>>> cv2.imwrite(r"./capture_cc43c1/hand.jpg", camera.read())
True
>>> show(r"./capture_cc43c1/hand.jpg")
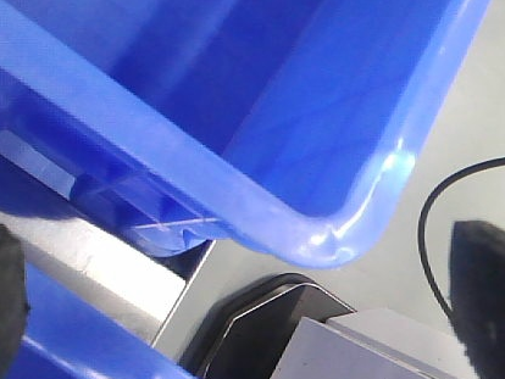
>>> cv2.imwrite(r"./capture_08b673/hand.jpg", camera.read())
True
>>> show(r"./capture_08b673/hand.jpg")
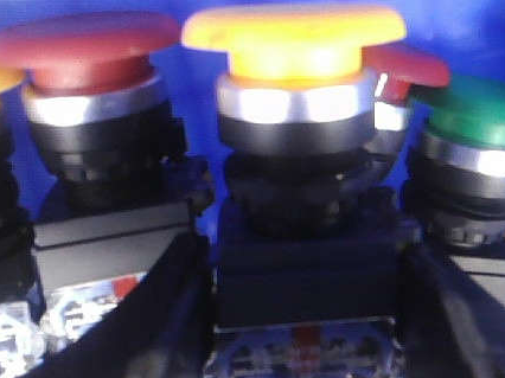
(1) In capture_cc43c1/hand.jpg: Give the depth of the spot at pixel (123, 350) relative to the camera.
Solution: Roughly 5.9 inches
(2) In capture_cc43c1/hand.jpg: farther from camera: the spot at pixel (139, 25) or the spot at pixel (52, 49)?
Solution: The spot at pixel (139, 25)
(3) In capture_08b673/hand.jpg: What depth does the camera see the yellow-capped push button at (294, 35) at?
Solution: Roughly 3.9 inches
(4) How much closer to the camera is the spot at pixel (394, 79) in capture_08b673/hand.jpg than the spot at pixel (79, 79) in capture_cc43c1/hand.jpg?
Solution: 0.8 inches
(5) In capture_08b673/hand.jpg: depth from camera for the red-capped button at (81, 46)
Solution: Roughly 4.5 inches
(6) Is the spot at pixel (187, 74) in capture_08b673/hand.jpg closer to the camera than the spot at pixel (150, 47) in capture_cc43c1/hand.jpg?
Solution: Yes
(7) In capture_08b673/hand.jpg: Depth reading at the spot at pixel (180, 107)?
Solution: Roughly 6.1 inches
